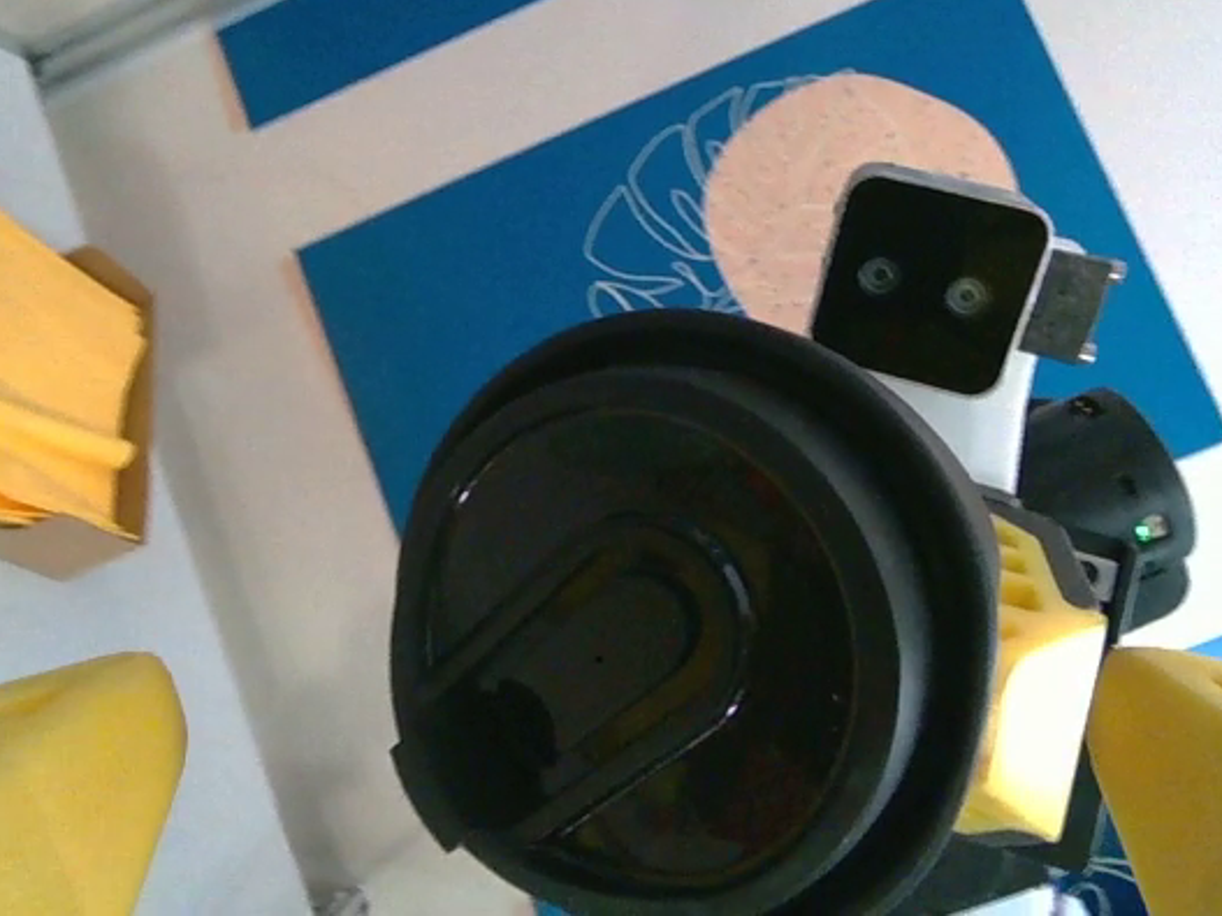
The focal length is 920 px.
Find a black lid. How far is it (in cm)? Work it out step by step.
Pixel: (687, 664)
Edge pixels: (395, 613), (993, 613)
Size in the image = 993 - 395 = 598 px
Physical size ≈ 7.6 cm
Depth = focal length × physical size / size in the image = 920 × 7.6 / 598 = 11.7 cm
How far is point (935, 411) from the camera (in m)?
0.193
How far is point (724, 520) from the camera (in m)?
0.109
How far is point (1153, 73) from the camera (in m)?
0.694
